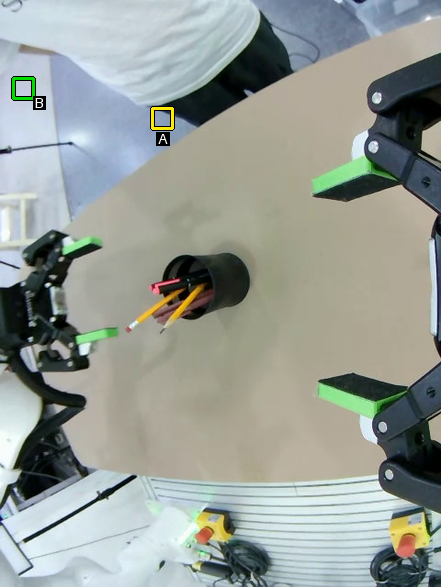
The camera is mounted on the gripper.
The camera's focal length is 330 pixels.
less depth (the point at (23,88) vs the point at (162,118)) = the point at (162,118)
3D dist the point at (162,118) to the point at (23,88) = 213.3 centimeters
